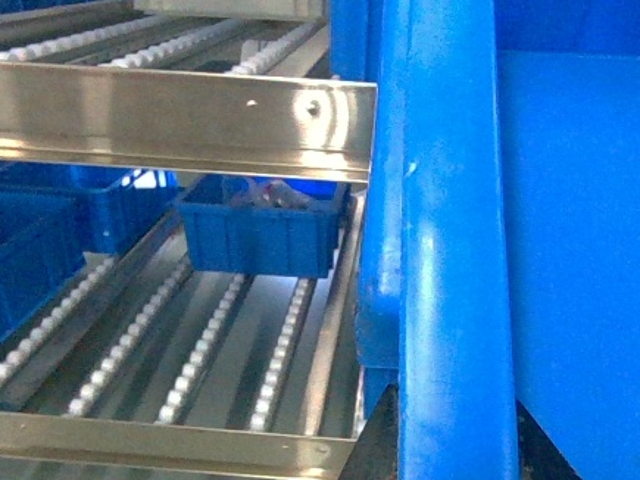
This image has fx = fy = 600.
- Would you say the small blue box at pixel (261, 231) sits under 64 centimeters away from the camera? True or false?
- false
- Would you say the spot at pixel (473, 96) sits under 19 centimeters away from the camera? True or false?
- true
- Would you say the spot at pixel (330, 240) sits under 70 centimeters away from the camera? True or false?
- false
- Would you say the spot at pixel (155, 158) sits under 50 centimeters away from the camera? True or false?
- false
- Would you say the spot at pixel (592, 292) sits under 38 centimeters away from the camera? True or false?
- true
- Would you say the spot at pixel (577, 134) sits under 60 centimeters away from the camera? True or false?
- true
